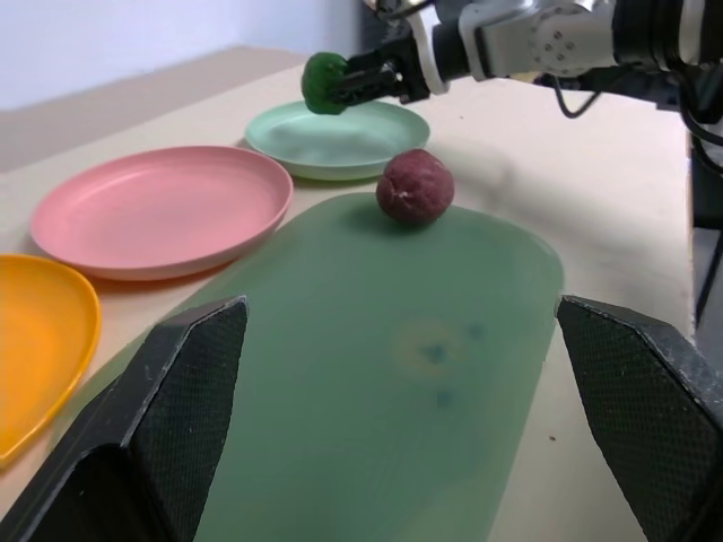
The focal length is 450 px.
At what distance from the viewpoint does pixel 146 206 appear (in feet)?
1.254

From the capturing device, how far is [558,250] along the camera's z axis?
33.8 centimetres

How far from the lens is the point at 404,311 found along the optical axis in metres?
0.281

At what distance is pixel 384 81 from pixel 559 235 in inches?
7.76

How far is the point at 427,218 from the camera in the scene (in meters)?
0.337

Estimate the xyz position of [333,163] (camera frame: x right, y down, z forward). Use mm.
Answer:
(-27, -109, 449)

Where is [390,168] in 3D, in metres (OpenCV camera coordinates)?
(0.021, -0.076, 0.330)

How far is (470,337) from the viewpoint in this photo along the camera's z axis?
26.4 centimetres

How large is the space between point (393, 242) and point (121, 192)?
0.248 m

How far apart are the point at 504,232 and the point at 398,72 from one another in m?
0.168

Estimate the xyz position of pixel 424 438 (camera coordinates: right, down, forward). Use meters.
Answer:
(0.030, 0.079, 0.213)

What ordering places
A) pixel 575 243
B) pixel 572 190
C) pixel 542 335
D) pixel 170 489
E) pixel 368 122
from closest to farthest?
pixel 170 489 < pixel 542 335 < pixel 575 243 < pixel 572 190 < pixel 368 122

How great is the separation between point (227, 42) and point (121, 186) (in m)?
0.633

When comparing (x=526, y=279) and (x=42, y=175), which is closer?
(x=526, y=279)

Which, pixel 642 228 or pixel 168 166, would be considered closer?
pixel 642 228

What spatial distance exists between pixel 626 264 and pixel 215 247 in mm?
301

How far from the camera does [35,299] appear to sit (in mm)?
283

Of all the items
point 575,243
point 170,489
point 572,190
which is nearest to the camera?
point 170,489

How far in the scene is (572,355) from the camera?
95mm

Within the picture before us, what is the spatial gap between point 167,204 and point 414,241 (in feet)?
0.699

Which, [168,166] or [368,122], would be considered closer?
[168,166]

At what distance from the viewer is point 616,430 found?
7.9cm

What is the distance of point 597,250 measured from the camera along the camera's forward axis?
33.8cm
